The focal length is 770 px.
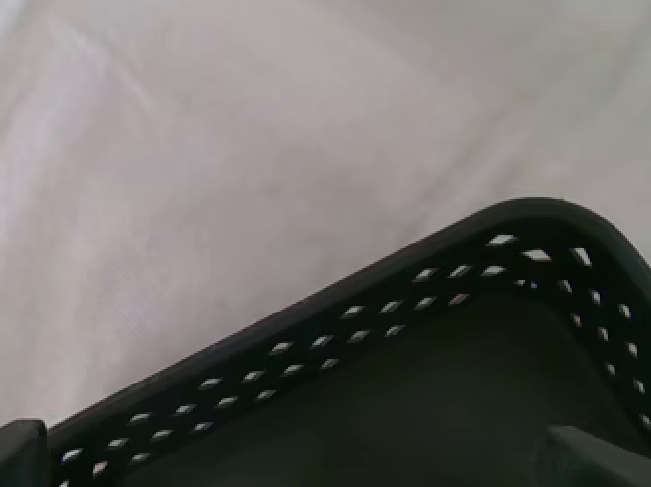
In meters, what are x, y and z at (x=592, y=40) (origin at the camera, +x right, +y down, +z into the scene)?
(0.100, -0.076, 0.313)

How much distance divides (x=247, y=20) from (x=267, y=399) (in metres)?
0.168

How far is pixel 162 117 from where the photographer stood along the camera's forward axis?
1.048 ft

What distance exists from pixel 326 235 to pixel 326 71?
73mm

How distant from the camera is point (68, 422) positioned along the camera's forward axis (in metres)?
0.203

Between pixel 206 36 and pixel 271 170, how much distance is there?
74mm

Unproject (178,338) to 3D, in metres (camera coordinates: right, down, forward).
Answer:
(-0.055, 0.035, 0.279)

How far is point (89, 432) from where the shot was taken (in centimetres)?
20.6

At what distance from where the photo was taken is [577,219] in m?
0.222

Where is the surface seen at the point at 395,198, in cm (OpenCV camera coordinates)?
(2.5, -1.6, 29.5)

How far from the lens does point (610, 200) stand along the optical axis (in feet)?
0.938

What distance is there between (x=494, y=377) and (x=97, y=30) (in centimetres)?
22.6

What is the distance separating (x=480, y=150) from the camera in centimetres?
29.9

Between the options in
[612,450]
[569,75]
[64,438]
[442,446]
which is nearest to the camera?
[612,450]

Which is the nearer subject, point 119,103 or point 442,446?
point 442,446

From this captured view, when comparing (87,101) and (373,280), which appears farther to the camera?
(87,101)

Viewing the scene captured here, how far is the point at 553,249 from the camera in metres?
0.241

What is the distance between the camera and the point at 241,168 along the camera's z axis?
0.306 metres

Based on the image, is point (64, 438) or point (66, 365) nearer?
point (64, 438)

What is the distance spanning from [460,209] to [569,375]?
0.230 feet

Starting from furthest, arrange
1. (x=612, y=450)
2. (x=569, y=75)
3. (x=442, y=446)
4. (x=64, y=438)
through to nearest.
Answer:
(x=569, y=75) > (x=442, y=446) > (x=64, y=438) > (x=612, y=450)

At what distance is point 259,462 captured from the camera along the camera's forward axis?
25.7 cm

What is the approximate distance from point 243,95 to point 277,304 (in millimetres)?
93
